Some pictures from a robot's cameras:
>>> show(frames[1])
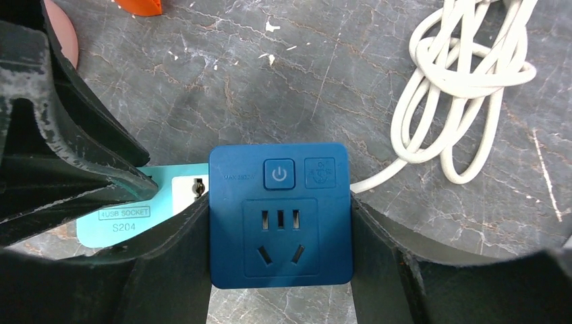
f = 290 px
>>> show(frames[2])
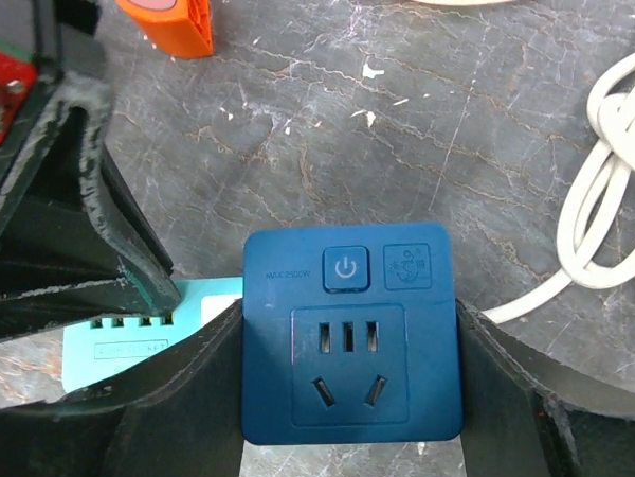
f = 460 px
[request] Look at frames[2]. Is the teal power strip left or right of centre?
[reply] left
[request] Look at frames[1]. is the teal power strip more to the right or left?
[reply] left
